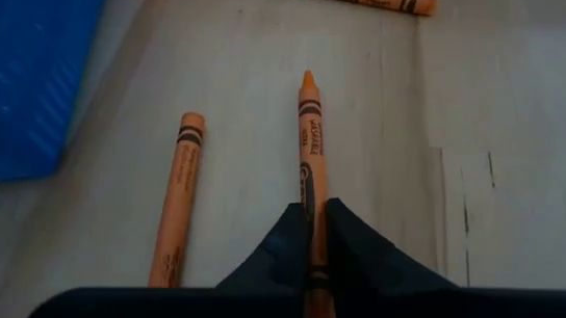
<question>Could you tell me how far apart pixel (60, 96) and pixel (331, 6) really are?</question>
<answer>110 millimetres.</answer>
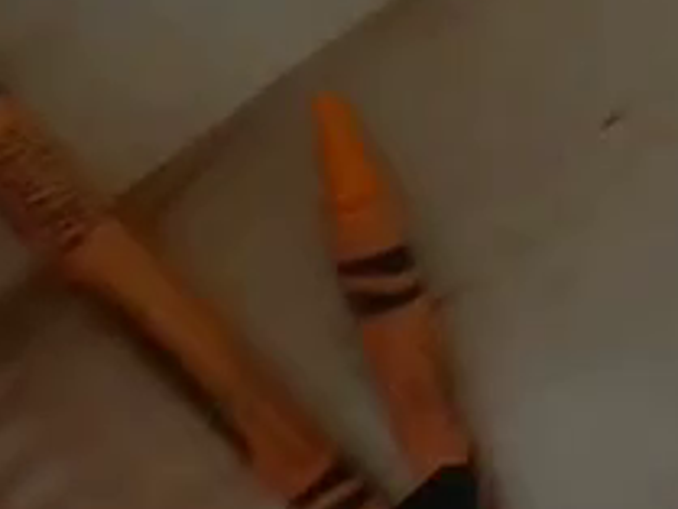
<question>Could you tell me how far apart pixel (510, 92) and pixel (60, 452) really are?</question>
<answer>68 millimetres.</answer>
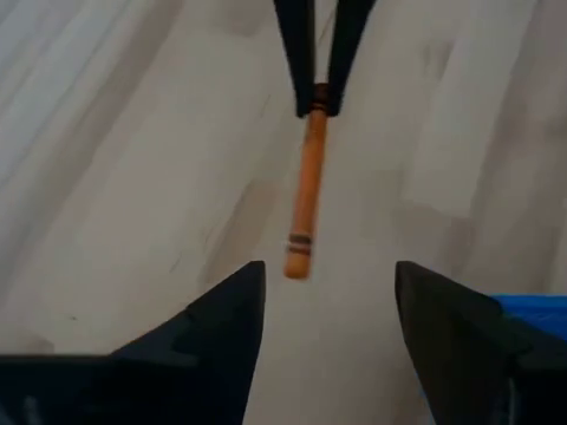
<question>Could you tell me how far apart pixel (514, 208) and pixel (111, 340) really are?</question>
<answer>254 millimetres.</answer>
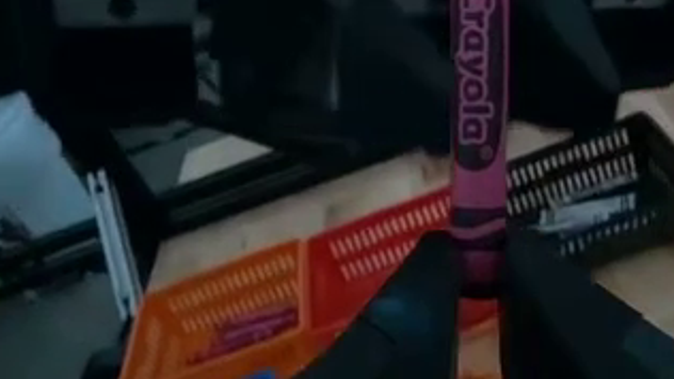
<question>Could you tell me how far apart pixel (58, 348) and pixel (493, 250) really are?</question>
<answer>2301 millimetres.</answer>
